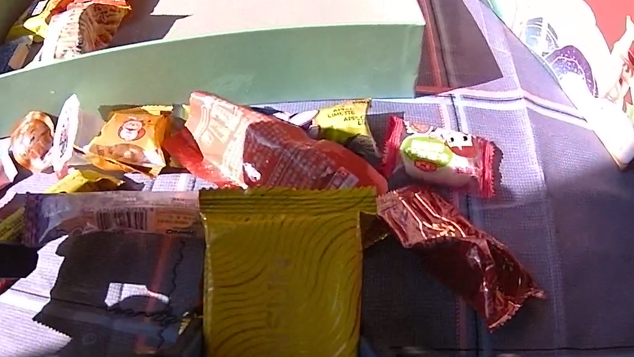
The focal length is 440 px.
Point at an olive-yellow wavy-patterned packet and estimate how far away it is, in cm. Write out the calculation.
Location: (282, 251)
Endpoints: (204, 317), (359, 319)
Span in the image = √((359 − 204)² + (319 − 317)²) = 155 px
Physical span ≈ 4.6 cm
Depth = focal length × physical span / span in the image = 440 × 4.6 / 155 = 13.1 cm
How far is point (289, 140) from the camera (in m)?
0.205
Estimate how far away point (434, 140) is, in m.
0.227
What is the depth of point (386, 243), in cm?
21.6
